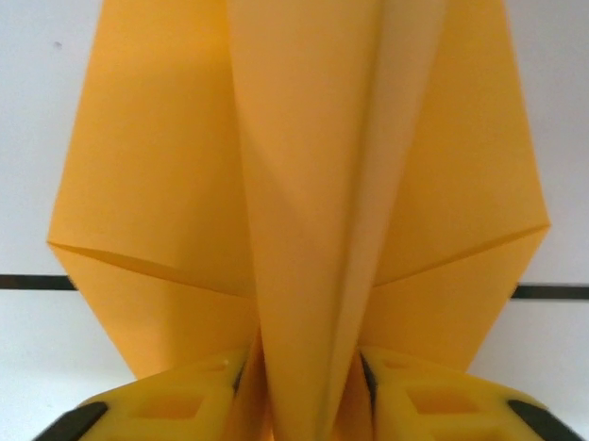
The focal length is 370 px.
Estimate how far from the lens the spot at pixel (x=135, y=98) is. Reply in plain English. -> The camera is separated from the spot at pixel (x=135, y=98) by 3.3 in.
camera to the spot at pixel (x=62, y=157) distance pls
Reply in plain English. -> In camera coordinates, the spot at pixel (x=62, y=157) has a depth of 3.5 in.
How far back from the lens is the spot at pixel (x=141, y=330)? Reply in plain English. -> The spot at pixel (x=141, y=330) appears at a camera distance of 3.5 in.
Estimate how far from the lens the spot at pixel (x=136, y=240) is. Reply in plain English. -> Relative to the camera, the spot at pixel (x=136, y=240) sits at a depth of 3.4 in.
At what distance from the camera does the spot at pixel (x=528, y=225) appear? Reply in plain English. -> Seen from the camera, the spot at pixel (x=528, y=225) lies at a depth of 3.2 in.
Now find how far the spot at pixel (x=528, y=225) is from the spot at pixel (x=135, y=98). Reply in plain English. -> The straight-line distance between the spot at pixel (x=135, y=98) and the spot at pixel (x=528, y=225) is 3.6 in.
